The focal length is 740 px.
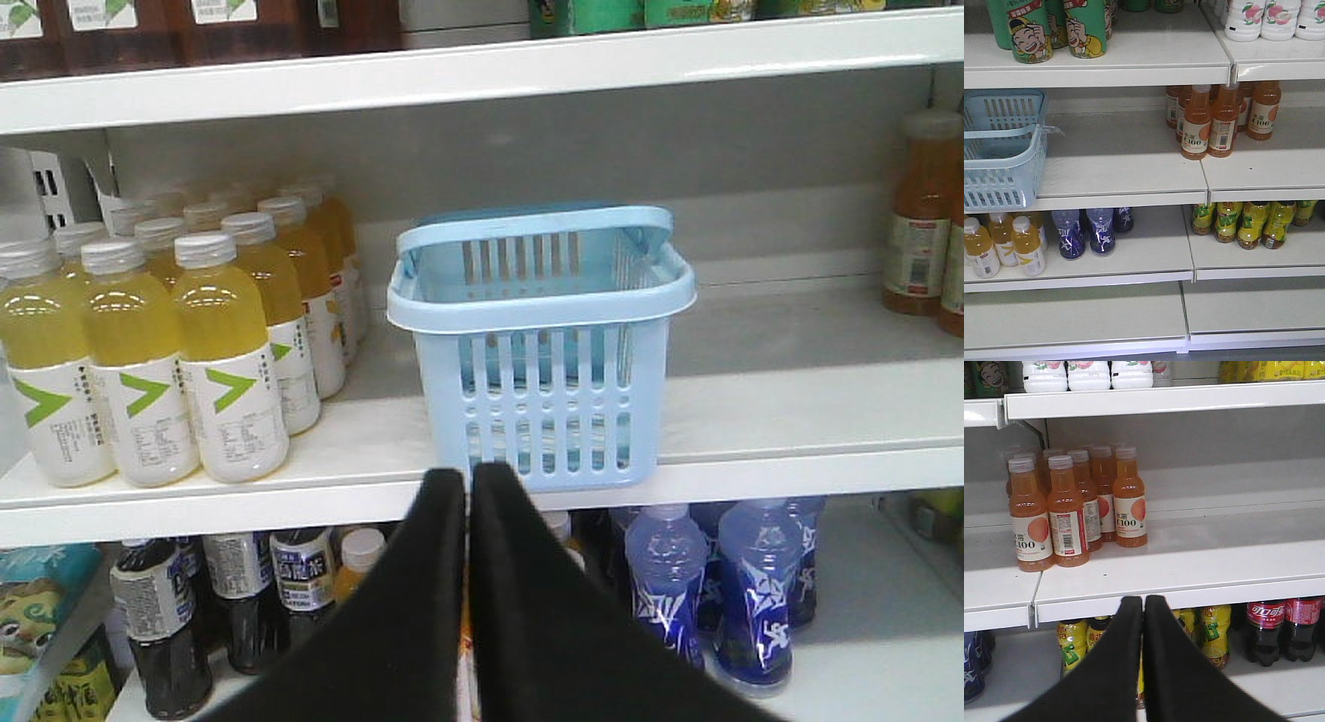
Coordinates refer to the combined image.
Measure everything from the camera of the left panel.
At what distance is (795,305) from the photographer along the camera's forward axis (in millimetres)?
824

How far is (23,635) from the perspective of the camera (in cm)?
72.8

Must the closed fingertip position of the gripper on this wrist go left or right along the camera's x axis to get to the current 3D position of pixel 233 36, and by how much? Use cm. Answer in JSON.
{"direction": "left", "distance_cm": 15.2}

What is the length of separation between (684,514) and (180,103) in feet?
1.711

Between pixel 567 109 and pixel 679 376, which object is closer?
pixel 679 376

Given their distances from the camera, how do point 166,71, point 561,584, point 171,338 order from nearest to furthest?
point 561,584 → point 166,71 → point 171,338

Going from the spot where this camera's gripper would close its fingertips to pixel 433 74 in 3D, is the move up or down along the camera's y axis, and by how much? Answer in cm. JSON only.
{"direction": "up", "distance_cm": 18.5}

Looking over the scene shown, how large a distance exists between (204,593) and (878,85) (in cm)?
87.7

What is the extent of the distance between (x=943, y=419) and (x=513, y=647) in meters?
0.624

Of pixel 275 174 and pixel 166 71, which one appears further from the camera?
pixel 275 174

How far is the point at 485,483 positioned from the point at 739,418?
54.5 centimetres

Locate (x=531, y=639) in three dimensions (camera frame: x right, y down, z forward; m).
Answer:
(0.007, 0.029, 0.071)

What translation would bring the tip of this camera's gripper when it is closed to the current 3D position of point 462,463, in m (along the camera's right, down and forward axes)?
(-0.001, 0.061, 0.387)

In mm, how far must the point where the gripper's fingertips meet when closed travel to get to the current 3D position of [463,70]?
378

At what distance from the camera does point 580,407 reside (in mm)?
486

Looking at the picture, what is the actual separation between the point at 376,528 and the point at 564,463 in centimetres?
26.6

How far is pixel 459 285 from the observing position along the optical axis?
27.72 inches

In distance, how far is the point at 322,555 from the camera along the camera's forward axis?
708mm

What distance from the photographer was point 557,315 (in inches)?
17.54

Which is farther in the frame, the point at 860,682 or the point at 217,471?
the point at 860,682

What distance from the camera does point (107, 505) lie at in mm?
562

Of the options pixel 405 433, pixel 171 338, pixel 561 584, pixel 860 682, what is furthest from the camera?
pixel 860 682

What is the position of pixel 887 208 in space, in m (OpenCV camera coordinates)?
(0.472, -0.136, 0.832)

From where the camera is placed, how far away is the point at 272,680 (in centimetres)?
6.4

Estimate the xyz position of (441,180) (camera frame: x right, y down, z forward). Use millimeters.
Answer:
(-25, -168, 829)

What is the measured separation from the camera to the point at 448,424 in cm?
49.7

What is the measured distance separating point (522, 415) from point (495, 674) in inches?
16.24
